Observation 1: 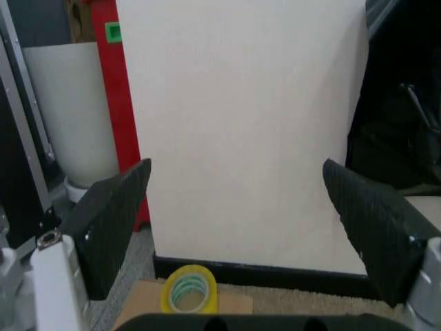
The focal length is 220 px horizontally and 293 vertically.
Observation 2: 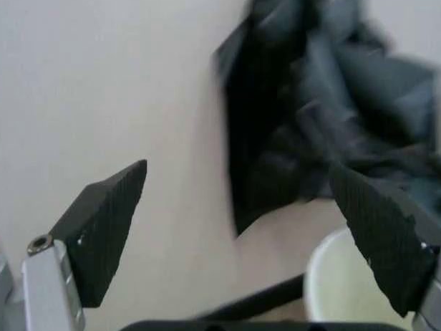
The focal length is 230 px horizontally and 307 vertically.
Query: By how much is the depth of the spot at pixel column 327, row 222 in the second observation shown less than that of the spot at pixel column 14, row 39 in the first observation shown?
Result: 27.5 centimetres.
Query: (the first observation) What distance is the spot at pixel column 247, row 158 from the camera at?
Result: 49.9 centimetres.
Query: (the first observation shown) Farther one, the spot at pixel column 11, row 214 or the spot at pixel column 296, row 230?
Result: The spot at pixel column 11, row 214.
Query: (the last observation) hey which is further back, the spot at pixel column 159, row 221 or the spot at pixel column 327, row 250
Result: The spot at pixel column 159, row 221.
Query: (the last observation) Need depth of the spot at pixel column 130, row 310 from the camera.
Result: 50.5 centimetres.
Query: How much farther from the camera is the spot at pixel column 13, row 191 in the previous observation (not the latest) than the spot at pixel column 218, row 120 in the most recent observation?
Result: 20.9 centimetres.
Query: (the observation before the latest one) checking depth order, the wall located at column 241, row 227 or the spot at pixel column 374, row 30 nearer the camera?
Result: The spot at pixel column 374, row 30.
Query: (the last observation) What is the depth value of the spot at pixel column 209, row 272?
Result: 53.2 centimetres.
